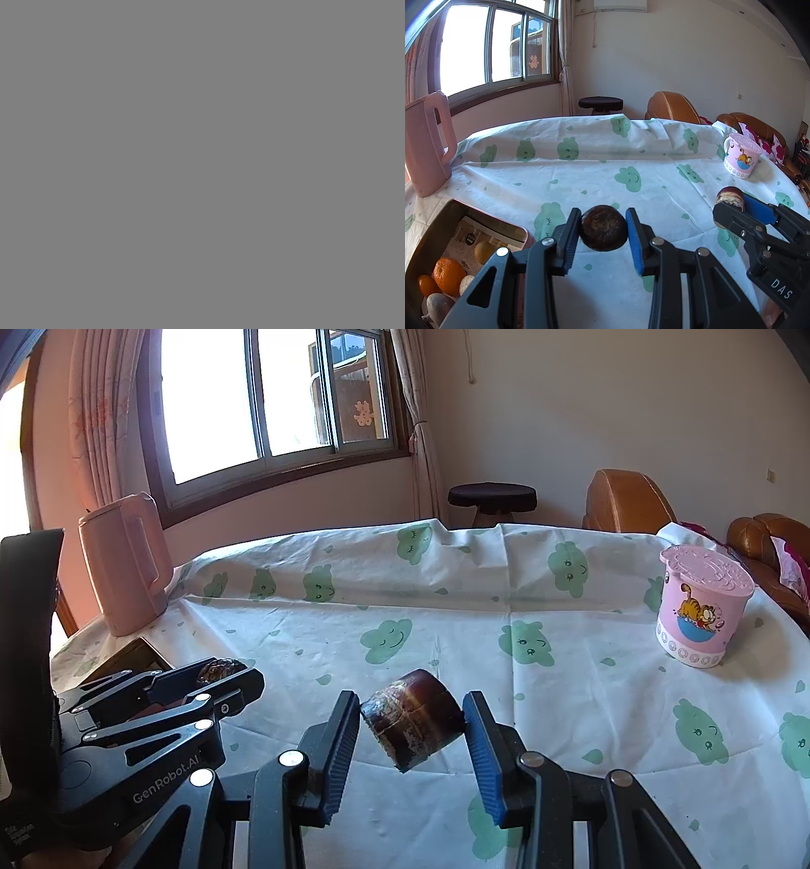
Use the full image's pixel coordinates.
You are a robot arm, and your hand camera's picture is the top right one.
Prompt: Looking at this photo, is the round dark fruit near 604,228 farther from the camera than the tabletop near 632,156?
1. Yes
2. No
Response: 2.

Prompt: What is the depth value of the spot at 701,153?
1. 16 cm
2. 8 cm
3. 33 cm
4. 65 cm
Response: 3.

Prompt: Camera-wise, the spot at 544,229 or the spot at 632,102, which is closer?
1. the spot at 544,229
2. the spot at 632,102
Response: 1.

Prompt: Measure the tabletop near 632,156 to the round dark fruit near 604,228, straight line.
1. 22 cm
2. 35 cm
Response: 1.

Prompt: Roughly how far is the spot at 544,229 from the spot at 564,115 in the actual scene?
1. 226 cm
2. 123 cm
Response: 1.

